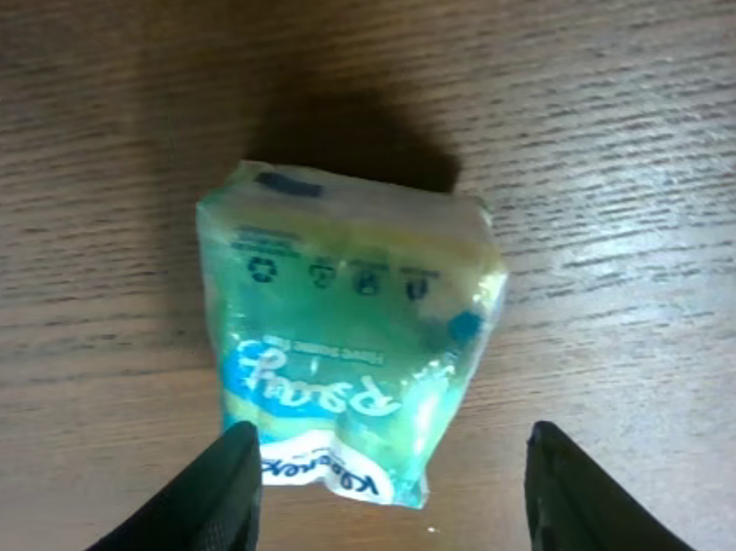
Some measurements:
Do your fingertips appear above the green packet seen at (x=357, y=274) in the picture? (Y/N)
N

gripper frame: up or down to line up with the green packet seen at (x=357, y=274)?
up

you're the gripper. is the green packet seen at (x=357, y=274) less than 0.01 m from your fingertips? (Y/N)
N

